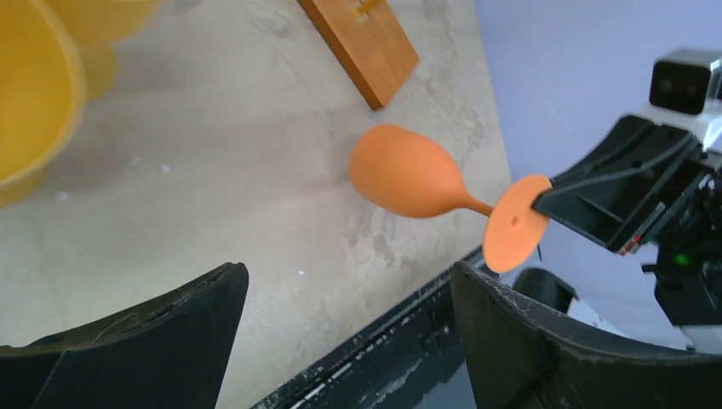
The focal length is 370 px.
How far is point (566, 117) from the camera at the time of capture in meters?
0.67

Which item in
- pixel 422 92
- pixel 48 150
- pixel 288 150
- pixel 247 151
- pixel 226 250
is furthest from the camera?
pixel 422 92

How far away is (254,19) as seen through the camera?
0.37 metres

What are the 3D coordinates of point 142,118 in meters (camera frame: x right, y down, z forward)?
(-0.183, -0.073, 0.296)

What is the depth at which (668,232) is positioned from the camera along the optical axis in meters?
0.31

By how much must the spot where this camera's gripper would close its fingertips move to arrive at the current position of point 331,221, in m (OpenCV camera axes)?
(-0.033, -0.010, 0.274)

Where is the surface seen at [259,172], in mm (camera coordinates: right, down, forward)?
(-107, -35, 364)

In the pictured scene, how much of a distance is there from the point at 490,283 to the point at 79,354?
3.96 inches

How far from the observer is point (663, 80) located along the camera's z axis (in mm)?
289

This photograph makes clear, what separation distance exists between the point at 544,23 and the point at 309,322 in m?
0.65

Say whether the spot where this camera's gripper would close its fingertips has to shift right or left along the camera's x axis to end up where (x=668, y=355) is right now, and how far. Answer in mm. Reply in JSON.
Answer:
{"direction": "right", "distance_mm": 48}

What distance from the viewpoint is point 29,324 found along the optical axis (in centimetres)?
24.1

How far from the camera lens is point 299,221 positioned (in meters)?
0.39

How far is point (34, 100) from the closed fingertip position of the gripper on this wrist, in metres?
0.16

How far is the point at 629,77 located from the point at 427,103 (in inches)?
13.33

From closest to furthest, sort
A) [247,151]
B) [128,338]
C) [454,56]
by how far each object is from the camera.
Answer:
[128,338]
[247,151]
[454,56]

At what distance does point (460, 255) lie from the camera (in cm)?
59.7

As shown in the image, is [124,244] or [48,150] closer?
[48,150]

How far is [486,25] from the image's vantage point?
0.72 m

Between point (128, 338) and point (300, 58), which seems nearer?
point (128, 338)

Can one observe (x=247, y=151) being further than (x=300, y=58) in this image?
No

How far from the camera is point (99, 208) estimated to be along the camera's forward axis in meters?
0.27

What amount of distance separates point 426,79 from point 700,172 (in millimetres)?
384

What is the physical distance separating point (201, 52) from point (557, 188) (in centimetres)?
32.4

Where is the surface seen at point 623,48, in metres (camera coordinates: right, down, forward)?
(0.415, -0.258, 0.584)

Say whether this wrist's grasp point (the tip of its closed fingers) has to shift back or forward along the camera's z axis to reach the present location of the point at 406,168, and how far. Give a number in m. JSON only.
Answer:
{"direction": "forward", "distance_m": 0.163}

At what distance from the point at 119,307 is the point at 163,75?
7.55 inches
